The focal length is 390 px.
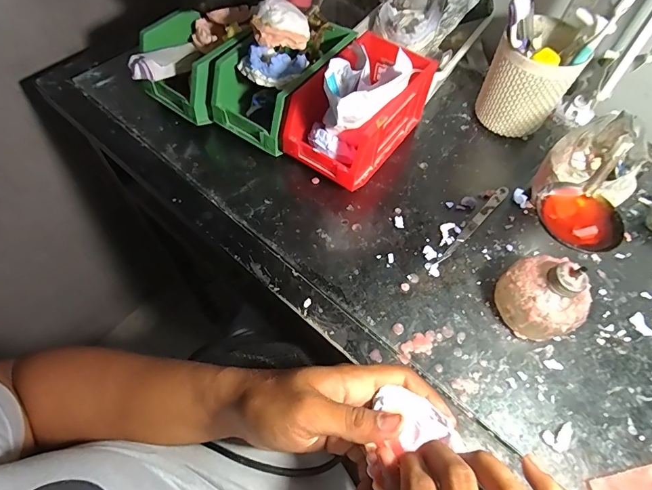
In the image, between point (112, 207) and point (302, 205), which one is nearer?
point (302, 205)

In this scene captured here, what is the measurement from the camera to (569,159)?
1.342ft

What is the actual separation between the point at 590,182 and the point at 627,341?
16.6 centimetres

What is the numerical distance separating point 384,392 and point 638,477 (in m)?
0.235

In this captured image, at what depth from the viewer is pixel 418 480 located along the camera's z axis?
218mm

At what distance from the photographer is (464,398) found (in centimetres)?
35.0

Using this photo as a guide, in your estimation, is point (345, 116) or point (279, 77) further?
point (279, 77)

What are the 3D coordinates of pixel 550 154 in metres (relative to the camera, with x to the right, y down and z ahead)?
(0.242, -0.098, 0.420)

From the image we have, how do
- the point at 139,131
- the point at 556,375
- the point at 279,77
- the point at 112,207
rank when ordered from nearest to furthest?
the point at 556,375, the point at 279,77, the point at 139,131, the point at 112,207

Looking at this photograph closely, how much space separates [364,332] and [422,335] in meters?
0.056

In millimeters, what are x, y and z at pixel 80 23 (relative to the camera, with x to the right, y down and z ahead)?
(-376, -340, 597)

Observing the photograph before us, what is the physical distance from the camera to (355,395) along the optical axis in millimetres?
274

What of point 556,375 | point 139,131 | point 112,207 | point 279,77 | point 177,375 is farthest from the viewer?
point 112,207

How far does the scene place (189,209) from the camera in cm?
44.2

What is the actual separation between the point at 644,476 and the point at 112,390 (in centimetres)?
44.9

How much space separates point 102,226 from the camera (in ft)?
2.744

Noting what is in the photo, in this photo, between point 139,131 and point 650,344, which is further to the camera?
point 139,131

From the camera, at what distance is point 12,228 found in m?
0.668

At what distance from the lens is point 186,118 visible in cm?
48.1

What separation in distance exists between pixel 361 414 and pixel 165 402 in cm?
15.9

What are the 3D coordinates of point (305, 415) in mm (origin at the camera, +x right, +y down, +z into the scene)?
(-13, 110, 250)

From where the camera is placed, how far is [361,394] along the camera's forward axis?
0.276 meters
